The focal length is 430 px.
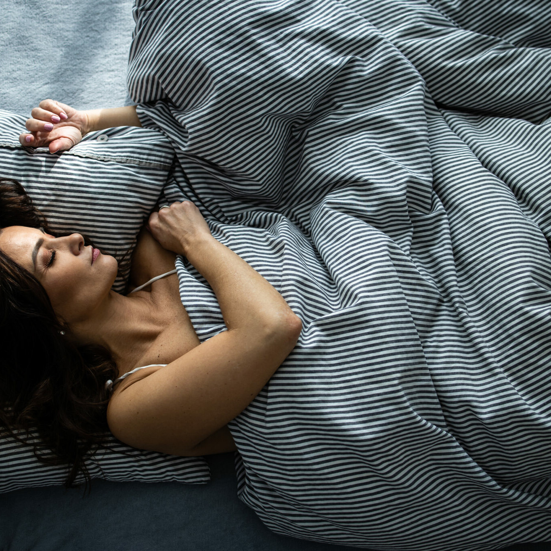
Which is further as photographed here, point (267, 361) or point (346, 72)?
point (346, 72)

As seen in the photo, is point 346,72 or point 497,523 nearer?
point 497,523

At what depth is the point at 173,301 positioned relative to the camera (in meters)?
1.06

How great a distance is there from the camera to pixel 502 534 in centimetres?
91

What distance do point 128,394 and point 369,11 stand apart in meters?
1.17

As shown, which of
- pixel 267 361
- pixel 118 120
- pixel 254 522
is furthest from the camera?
pixel 118 120

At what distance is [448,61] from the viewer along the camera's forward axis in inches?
44.9

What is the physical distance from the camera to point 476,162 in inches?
40.9

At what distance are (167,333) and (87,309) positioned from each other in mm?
186

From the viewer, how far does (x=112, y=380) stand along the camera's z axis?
1.02m

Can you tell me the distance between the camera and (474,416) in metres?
0.85

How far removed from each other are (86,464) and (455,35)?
1.44m

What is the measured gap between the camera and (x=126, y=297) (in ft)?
3.52

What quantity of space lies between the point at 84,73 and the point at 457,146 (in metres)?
1.25

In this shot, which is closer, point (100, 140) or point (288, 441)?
point (288, 441)

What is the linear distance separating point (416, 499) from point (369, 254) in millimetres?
510

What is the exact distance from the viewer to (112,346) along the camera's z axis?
1.03 metres

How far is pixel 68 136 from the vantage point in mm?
1116

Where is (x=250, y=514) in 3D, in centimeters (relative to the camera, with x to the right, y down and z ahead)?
(-6, 57, 103)

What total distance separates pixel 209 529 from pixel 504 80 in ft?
4.39

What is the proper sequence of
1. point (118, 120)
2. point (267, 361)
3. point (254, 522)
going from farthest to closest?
point (118, 120), point (254, 522), point (267, 361)

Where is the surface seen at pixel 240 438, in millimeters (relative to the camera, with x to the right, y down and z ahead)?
(-76, 352, 935)

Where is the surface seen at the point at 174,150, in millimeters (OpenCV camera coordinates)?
(-263, -327, 1132)
